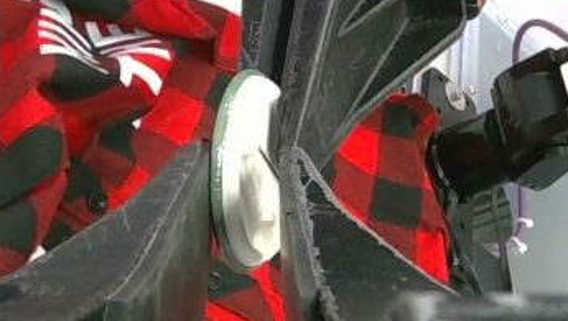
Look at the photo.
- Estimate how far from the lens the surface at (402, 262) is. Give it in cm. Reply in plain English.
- 8.7 cm, roughly.
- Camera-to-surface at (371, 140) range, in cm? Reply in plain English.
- Roughly 57.6 cm from the viewpoint.
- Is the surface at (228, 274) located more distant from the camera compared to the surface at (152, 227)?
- yes
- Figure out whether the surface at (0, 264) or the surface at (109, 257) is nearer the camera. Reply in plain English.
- The surface at (109, 257) is closer to the camera.
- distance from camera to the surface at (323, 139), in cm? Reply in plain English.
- 16.9 cm, roughly.
